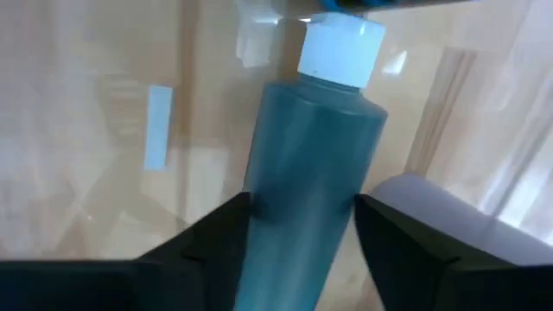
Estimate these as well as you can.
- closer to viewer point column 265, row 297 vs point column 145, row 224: Point column 265, row 297.
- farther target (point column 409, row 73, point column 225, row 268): Point column 409, row 73.
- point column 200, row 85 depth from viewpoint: 5.0in.
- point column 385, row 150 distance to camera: 6.5in.
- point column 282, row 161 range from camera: 3.6in.
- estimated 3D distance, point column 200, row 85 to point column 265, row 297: 3.7in.
